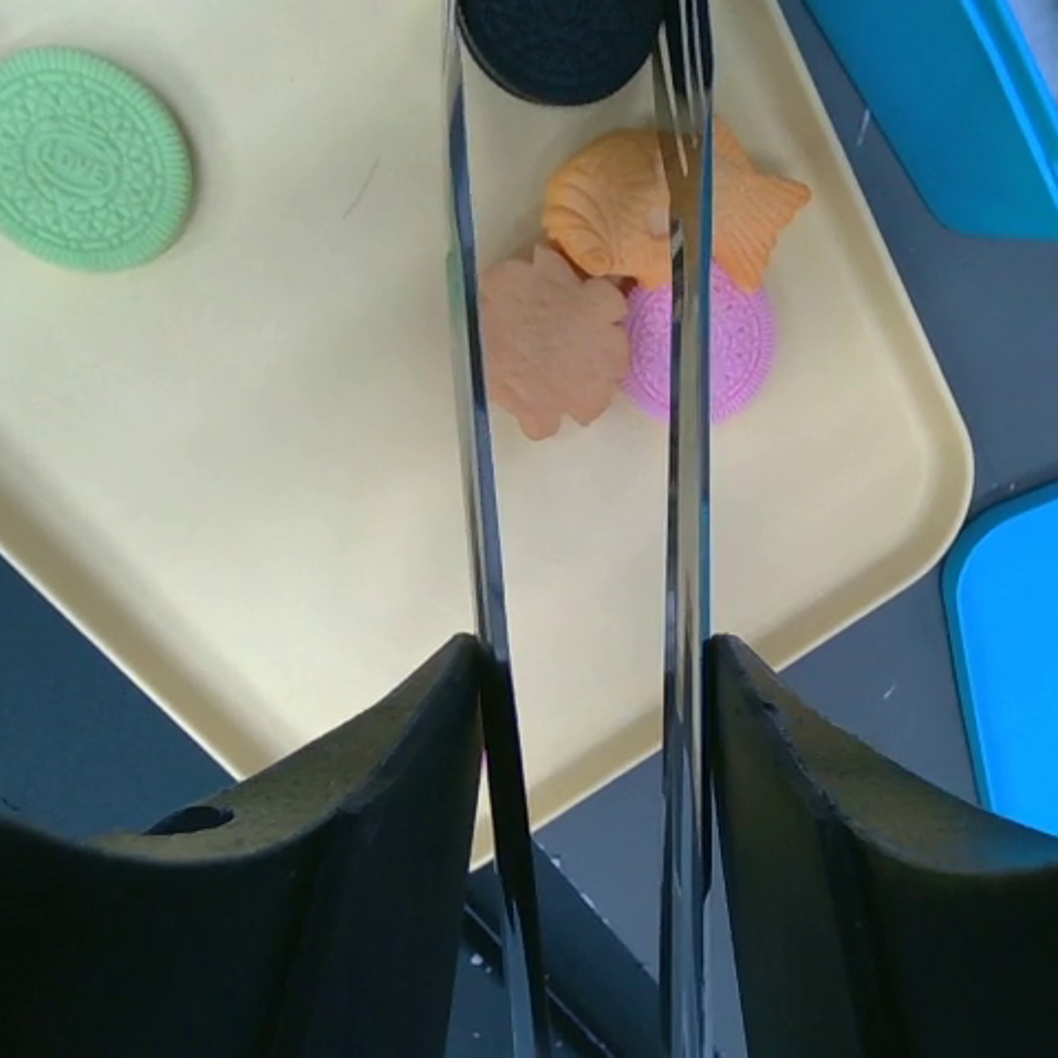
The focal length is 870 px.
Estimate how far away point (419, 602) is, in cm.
23.9
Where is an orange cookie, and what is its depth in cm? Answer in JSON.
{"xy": [554, 320], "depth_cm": 20.8}
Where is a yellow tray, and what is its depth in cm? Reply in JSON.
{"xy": [206, 446], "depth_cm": 21.4}
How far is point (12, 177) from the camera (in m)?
0.180
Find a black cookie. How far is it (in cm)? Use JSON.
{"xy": [558, 54], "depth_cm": 18.4}
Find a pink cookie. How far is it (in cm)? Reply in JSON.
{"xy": [739, 318], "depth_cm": 22.3}
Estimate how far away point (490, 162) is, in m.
0.205
